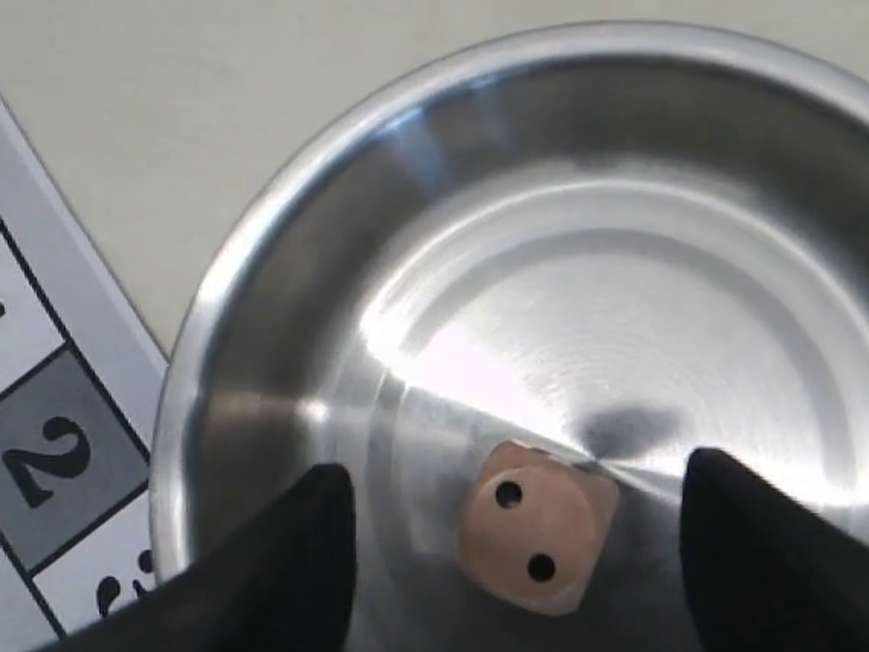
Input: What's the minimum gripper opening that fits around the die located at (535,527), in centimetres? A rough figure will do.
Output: Roughly 3 centimetres
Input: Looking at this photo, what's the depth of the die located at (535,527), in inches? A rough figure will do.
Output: Roughly 6 inches
